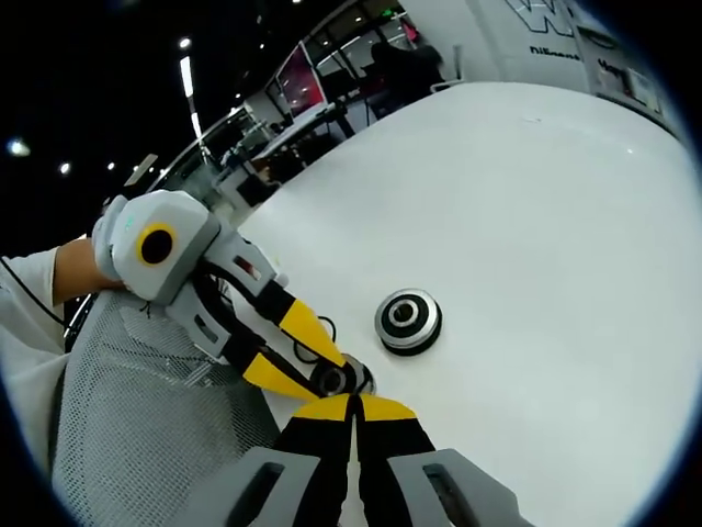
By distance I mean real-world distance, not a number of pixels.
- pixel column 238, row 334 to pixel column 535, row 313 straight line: 19.1 cm
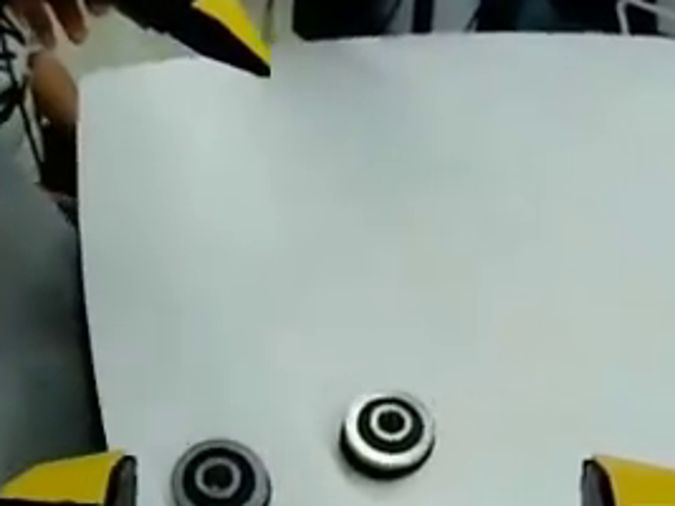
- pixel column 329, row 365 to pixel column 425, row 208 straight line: 16.1 cm
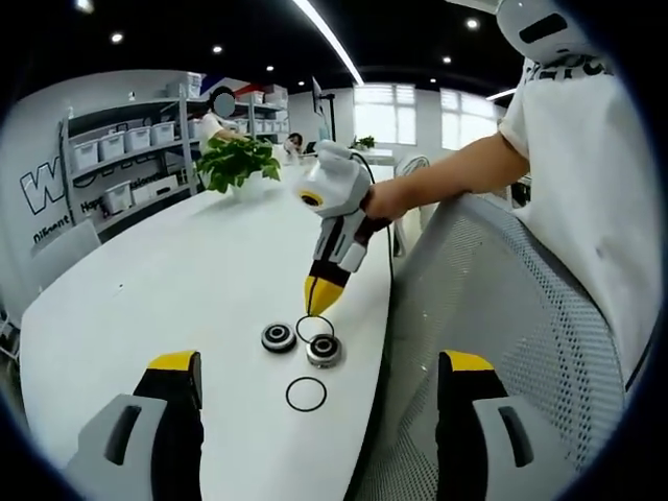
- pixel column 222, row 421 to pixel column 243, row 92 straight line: 482.6 cm
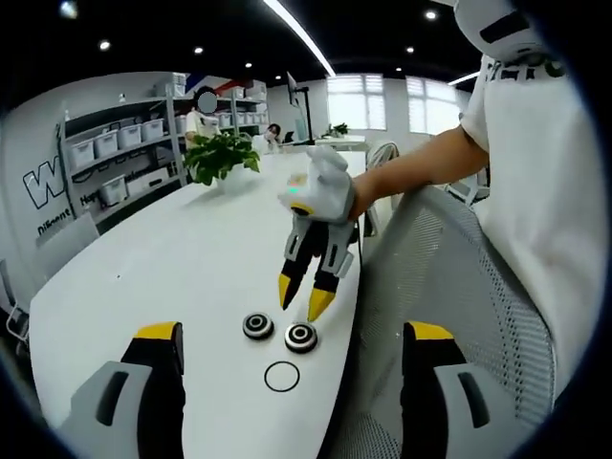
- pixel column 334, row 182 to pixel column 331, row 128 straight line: 529.5 cm
